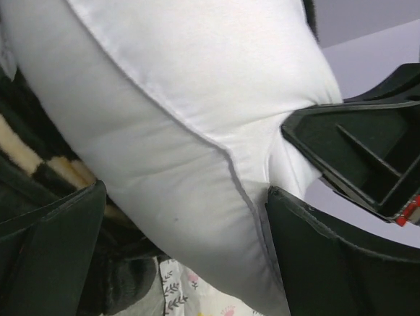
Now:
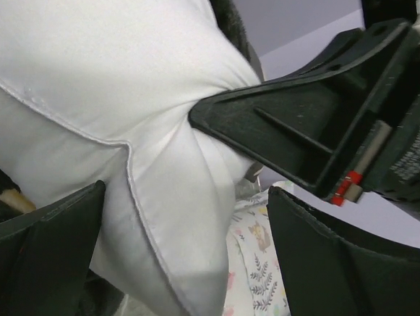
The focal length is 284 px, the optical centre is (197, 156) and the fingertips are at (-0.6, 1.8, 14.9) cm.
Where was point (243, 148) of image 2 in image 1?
[321, 160]
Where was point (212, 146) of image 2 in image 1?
[295, 155]
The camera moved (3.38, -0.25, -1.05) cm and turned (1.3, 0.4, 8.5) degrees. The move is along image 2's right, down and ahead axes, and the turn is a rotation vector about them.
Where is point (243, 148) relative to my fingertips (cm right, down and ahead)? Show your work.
In image 1: (321, 160)
Lens distortion: small
Without the rotation = (321, 160) rotated by (-1.3, -0.4, -8.5) degrees = (318, 148)
Parallax in x = 318 − 243 = 75 px
Pixels from centre = 318 − 197 = 121 px
Depth = (focal length × move right − pixels from centre × move ahead) / parallax = (284 × 3.38 − 121 × (-1.05)) / 75 = (959.92 − (-127.05)) / 75 = 1086.97 / 75 = 14.5 cm
Right of the camera = (x − centre x) × depth / focal length = (243 − 197) × 14.5 / 284 = 2.3 cm
Down from the camera = (y − centre y) × depth / focal length = (148 − 156) × 14.5 / 284 = -0.4 cm
From the fingertips = (right, down, depth) − fingertips = (2.3, -0.4, 14.5) − (-0.6, 1.8, 14.9) = (2.9, -2.2, -0.4) cm
Would closing now pinch that exact spot? maybe
